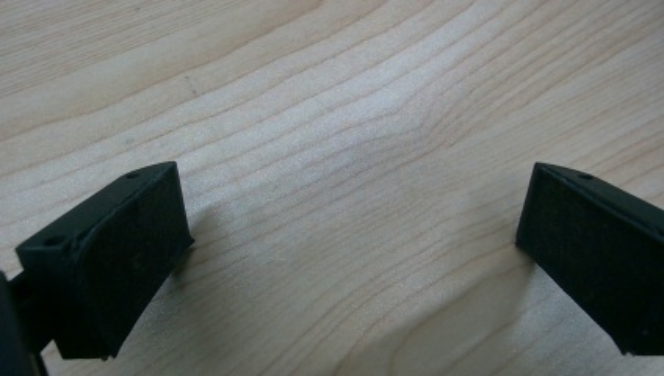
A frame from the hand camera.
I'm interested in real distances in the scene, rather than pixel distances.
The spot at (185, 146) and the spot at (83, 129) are 3.4 cm apart.
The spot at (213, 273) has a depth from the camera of 9.8 cm.
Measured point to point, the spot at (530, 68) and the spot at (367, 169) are 7.5 cm apart.
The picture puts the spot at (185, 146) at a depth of 10.9 cm.
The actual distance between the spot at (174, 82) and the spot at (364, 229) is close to 8.2 cm.
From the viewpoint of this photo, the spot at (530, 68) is 12.5 cm away.
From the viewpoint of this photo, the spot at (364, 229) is 10.3 cm away.
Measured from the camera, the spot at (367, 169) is 11.0 cm away.
